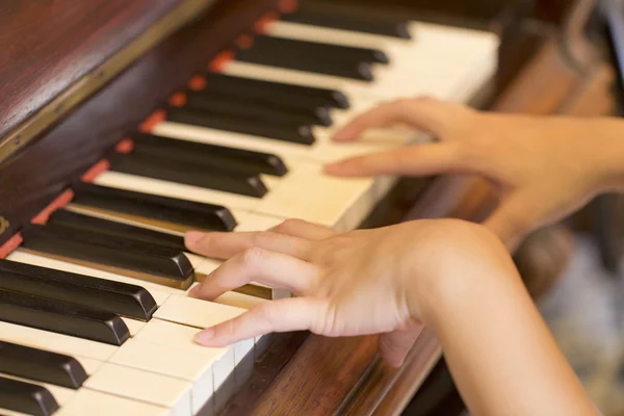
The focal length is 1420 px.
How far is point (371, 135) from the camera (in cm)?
79.2
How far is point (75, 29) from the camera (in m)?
0.702
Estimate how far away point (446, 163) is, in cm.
74.6
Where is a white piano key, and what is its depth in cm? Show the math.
Pixel: (275, 203)
Endpoints: (96, 180), (366, 197)
Span in pixels = sqrt((366 - 96)^2 + (197 - 180)^2) = 271 px
Physical span: about 13.8 cm
Depth = focal length * physical span / span in pixels = 1420 * 13.8 / 271 = 72.3 cm
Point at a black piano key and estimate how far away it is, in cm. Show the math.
Pixel: (109, 252)
Endpoints: (22, 231), (192, 270)
Span in pixels = sqrt((192 - 22)^2 + (270 - 231)^2) = 174 px
Physical span: about 8.1 cm
Depth = focal length * physical span / span in pixels = 1420 * 8.1 / 174 = 66.1 cm
